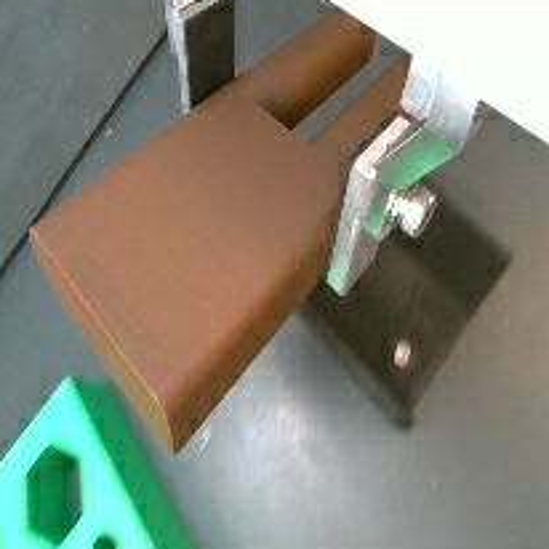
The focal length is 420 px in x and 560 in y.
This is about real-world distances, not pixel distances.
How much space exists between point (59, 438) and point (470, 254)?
11.65 inches

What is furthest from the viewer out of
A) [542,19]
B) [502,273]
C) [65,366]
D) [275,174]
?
[65,366]

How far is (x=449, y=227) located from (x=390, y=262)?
4.4cm

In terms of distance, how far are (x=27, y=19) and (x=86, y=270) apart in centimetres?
32.9

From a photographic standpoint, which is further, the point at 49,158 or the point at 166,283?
the point at 49,158

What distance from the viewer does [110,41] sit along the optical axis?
371 mm

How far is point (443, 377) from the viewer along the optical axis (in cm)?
29.2

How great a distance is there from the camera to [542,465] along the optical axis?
0.27 m

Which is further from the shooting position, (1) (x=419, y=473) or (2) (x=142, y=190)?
(1) (x=419, y=473)

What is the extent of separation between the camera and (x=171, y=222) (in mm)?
117

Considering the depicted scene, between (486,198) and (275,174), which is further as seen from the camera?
(486,198)

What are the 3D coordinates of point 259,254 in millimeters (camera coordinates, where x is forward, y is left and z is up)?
(116, 4, 4)

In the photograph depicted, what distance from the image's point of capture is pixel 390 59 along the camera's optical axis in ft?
1.13

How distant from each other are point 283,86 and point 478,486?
232 mm

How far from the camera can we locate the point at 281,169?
0.436 ft

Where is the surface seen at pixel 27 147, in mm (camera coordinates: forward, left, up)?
(364, 225, 87)

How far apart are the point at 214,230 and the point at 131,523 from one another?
0.21m

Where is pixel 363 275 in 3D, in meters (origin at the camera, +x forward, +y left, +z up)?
(0.309, -0.064, -0.001)

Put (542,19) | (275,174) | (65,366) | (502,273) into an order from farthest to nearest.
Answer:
1. (65,366)
2. (502,273)
3. (275,174)
4. (542,19)

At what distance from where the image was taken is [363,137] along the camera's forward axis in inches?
5.79

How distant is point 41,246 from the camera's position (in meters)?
0.11

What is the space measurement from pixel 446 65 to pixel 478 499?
0.26 meters

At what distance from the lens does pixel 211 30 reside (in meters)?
0.14
